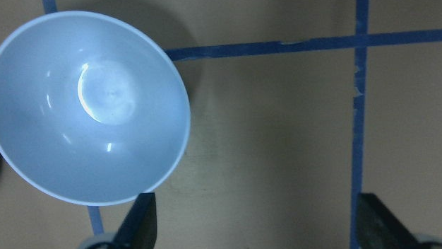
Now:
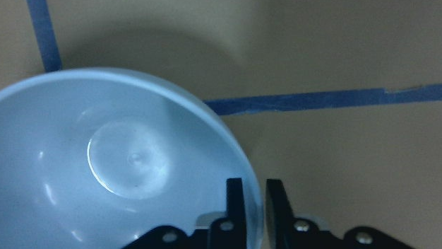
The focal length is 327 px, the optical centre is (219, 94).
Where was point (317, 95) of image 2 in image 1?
[236, 46]
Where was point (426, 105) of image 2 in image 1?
[310, 53]
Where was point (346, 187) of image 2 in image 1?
[262, 115]
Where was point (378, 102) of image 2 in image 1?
[277, 51]
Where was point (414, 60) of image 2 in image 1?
[299, 21]
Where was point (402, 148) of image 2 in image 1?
[298, 85]
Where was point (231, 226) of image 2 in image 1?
on the gripper
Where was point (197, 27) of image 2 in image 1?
out of view
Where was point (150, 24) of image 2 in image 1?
out of view
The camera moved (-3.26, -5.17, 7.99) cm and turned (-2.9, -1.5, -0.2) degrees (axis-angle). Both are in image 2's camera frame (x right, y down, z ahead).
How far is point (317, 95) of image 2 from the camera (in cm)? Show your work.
Match in image 1: (236, 46)
Lens distortion: small
With the camera's turn undone = (236, 46) rotated by (2.9, 1.5, 0.2) degrees = (245, 29)
Parallax in x = 245 - 317 = -72 px
Pixels from centre = 245 - 219 = 26 px
Depth = (focal length * move right - pixels from centre * move ahead) / parallax = (327 * (-3.26) - 26 * 7.99) / (-72) = (-1066.02 - 207.74) / (-72) = -1273.76 / (-72) = 17.7 cm
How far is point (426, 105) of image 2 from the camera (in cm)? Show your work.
Match in image 1: (310, 53)
Lens distortion: small
With the camera's turn undone = (310, 53) rotated by (2.9, 1.5, 0.2) degrees = (320, 36)
Parallax in x = 320 - 426 = -106 px
Pixels from centre = 320 - 219 = 101 px
Depth = (focal length * move right - pixels from centre * move ahead) / parallax = (327 * (-3.26) - 101 * 7.99) / (-106) = (-1066.02 - 806.99) / (-106) = -1873.01 / (-106) = 17.7 cm
